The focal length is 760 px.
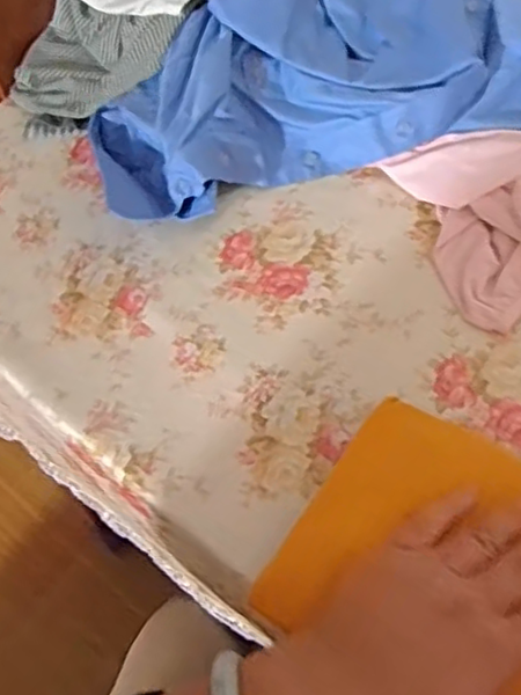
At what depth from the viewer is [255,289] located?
1.808 ft

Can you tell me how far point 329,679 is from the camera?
0.363 m

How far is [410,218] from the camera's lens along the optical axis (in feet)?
1.867

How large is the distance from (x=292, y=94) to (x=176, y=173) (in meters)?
0.131

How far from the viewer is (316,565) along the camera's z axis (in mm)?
427

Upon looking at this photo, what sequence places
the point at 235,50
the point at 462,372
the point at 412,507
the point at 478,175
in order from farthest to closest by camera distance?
1. the point at 235,50
2. the point at 478,175
3. the point at 462,372
4. the point at 412,507

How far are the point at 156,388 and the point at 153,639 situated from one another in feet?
1.077

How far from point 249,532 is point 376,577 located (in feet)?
0.308

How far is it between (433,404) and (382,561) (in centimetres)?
12.5

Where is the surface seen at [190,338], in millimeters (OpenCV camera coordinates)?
(-49, -7, 536)

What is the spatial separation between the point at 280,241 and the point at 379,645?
304 mm

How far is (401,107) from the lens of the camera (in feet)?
1.886

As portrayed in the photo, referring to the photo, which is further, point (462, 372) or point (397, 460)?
point (462, 372)

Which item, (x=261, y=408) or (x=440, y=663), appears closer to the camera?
(x=440, y=663)

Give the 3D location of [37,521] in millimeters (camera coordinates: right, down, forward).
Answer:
(-371, 287, 1305)

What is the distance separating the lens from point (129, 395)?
20.39 inches

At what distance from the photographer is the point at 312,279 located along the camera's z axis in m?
0.550

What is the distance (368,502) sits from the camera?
17.18 inches

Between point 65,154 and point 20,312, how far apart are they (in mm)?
166

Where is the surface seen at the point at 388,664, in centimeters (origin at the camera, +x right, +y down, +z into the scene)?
(5.9, 14.4, 36.3)

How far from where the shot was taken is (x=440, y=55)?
0.571 metres

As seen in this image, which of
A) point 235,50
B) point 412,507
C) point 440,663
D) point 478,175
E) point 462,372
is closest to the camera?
point 440,663

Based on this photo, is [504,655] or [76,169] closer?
[504,655]
